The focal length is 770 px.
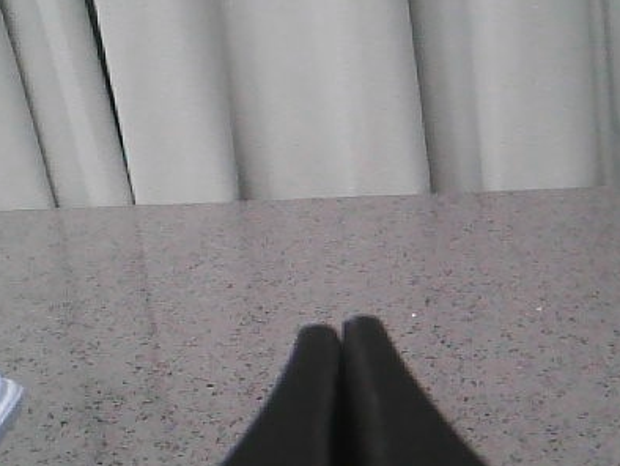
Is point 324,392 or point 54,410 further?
point 54,410

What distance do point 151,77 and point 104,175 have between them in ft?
0.340

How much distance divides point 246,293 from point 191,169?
0.644 feet

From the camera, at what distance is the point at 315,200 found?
65.4 centimetres

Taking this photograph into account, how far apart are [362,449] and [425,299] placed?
398 mm

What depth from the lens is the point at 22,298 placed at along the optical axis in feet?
1.776

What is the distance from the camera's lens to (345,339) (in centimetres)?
10.7

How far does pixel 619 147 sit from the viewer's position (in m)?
0.618

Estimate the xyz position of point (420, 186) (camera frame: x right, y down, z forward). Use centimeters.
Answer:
(9.4, -3.9, 64.4)

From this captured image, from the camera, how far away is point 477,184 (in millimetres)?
645

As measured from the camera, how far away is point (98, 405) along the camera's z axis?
413 millimetres

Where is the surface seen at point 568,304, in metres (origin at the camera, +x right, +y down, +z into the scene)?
(0.152, 0.042, 0.451)

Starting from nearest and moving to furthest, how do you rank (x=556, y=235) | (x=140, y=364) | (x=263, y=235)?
1. (x=140, y=364)
2. (x=556, y=235)
3. (x=263, y=235)

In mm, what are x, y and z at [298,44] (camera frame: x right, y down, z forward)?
(-10, -156, 631)

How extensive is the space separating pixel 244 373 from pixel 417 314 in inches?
4.29

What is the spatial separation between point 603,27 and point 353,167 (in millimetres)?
229

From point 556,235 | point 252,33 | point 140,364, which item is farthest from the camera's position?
point 252,33

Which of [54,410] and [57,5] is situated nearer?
[54,410]

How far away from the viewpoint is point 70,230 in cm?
65.3

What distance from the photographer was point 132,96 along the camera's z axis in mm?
651

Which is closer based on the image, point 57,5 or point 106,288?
point 106,288

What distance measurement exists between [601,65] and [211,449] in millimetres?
428

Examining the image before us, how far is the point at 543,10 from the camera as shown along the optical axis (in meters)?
0.573
